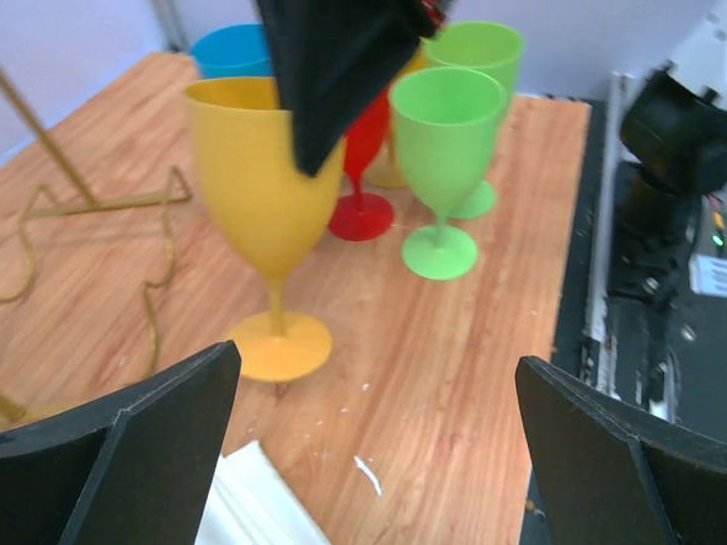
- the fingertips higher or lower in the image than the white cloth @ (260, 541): higher
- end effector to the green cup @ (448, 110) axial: 287 millimetres
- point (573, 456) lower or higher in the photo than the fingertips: lower
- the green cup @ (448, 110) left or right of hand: right
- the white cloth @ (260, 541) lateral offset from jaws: left: 75 millimetres
